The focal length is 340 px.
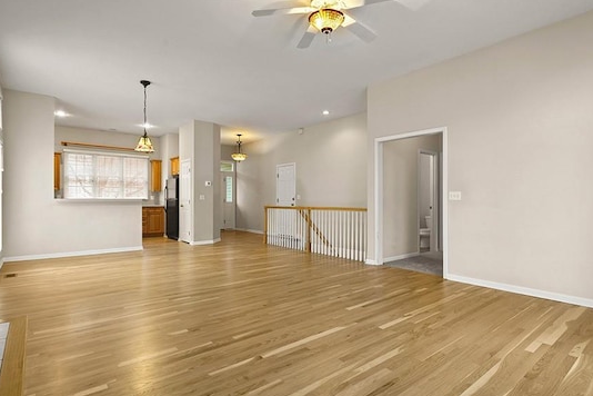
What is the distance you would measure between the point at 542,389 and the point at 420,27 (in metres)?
3.48

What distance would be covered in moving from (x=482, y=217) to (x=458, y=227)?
35 cm

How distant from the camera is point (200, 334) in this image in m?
2.86

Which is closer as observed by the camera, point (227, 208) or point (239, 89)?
point (239, 89)

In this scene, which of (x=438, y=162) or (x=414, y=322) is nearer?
(x=414, y=322)

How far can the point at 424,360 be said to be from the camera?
2274mm

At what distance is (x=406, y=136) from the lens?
16.5ft

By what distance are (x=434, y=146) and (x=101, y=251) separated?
7.18 metres

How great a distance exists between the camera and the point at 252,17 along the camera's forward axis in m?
3.56

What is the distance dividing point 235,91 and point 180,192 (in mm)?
4138

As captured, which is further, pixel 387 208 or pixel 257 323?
pixel 387 208

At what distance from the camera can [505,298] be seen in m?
3.61

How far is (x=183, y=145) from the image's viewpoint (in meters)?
8.90

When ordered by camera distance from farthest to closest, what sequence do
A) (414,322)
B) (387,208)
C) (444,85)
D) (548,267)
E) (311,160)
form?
(311,160), (387,208), (444,85), (548,267), (414,322)

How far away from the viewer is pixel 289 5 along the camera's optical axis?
10.9 ft

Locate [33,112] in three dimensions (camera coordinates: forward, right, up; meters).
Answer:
(6.44, -4.73, 1.54)

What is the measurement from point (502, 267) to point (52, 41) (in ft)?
20.1

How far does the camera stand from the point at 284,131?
982 centimetres

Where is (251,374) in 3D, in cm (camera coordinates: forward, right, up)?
(218, -28, -112)

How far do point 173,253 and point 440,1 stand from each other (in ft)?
20.9

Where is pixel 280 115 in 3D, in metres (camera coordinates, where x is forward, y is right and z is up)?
(7.84, -0.35, 1.92)

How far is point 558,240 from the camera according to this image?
11.5ft

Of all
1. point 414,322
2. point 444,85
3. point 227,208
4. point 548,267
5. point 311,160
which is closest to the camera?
point 414,322
